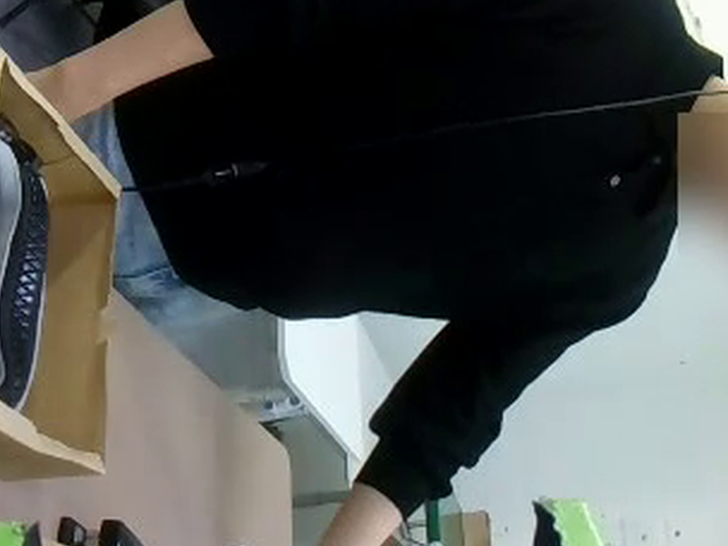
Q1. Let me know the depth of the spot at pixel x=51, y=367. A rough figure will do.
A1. 25 in

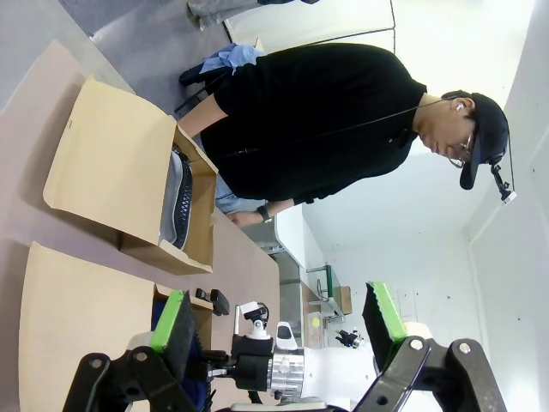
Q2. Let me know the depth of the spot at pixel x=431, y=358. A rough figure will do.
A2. 3 in

